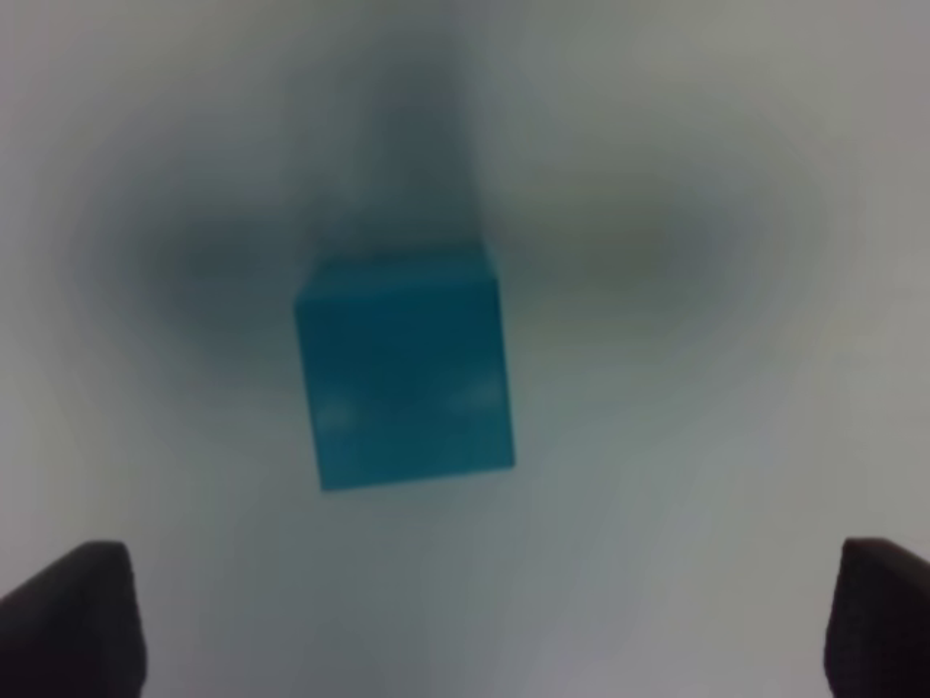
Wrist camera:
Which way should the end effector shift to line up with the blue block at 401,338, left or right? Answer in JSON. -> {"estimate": "left"}
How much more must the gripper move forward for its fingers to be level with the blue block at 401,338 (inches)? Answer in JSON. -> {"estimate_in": 2.3}
